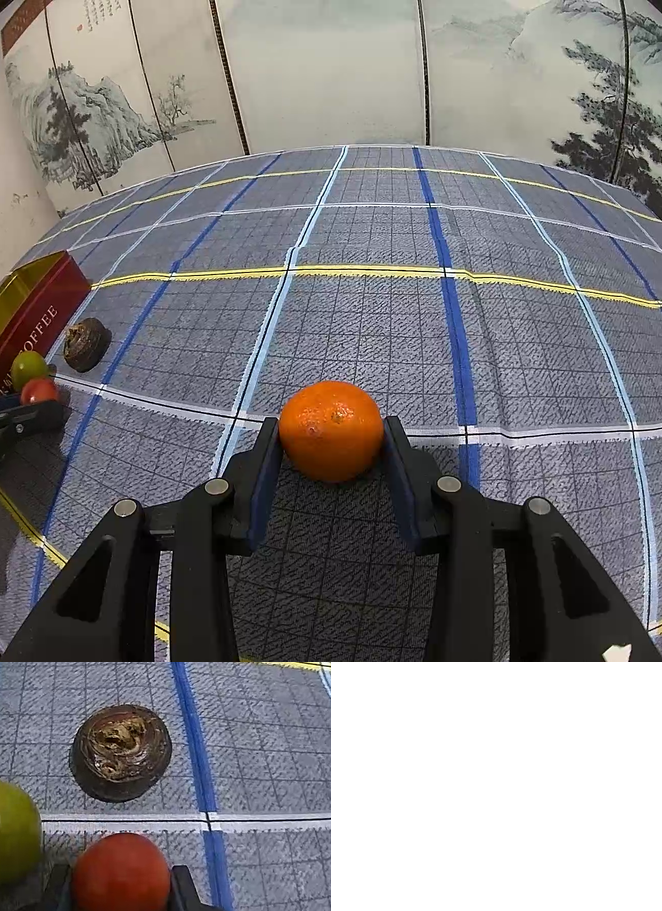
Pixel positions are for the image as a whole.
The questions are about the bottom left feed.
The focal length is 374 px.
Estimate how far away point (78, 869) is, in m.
0.11
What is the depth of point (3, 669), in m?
0.19
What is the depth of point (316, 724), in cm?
18.7
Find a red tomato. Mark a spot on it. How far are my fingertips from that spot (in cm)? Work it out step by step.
Where the fingertips would meet: at (117, 875), depth ~ 13.1 cm
Red tomato: at (120, 880), depth ~ 10.2 cm
Ahead = object depth - fingertip depth = 10.2 - 13.1 = -2.9 cm
Right of the fingertips ~ 0.1 cm
Down from the fingertips ~ -0.6 cm
Total distance = sqrt(ahead**2 + right**2 + down**2) = sqrt((-2.9)**2 + 0.1**2 + (-0.6)**2) = 3.0 cm
